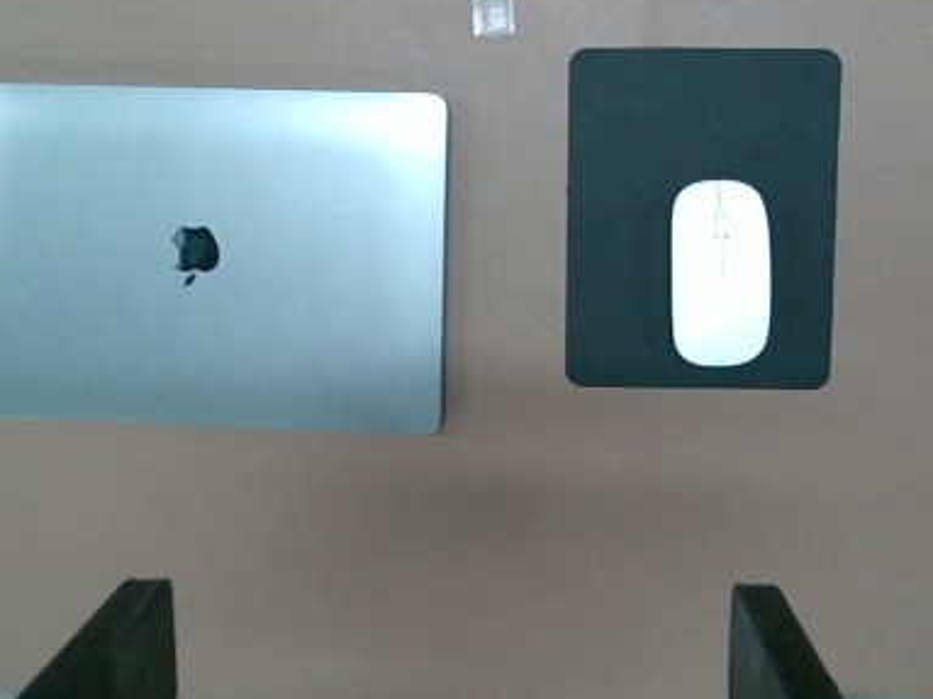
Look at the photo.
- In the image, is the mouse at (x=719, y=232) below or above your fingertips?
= above
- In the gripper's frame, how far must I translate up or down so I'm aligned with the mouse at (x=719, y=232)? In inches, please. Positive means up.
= 1.4
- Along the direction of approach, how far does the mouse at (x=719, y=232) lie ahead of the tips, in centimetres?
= 40.7
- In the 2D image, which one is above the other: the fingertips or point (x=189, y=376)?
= point (x=189, y=376)
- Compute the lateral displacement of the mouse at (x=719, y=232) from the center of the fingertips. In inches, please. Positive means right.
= 5.2
